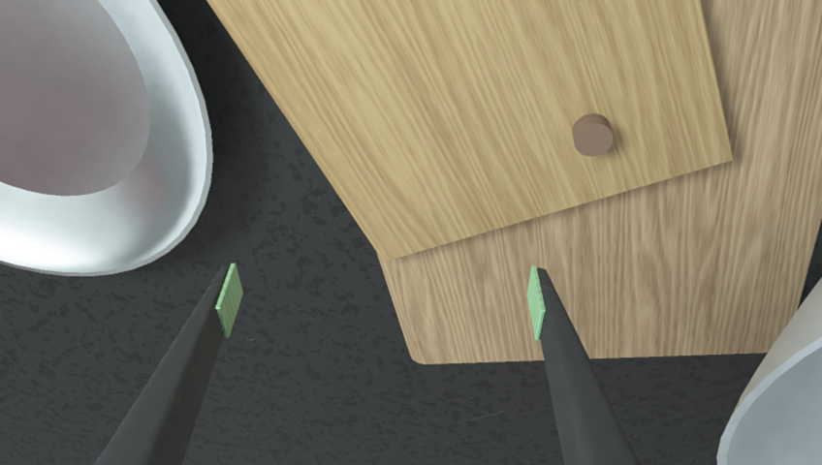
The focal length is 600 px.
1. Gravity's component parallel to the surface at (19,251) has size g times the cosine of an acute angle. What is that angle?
50°
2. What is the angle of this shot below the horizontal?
49°
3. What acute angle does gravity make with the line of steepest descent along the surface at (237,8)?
90°
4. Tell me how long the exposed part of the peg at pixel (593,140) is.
0.8 centimeters
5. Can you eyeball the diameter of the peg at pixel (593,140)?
1.5 centimeters
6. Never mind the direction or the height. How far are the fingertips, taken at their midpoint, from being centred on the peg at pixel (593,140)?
6.9 centimeters
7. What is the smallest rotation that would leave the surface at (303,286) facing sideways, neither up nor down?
90°
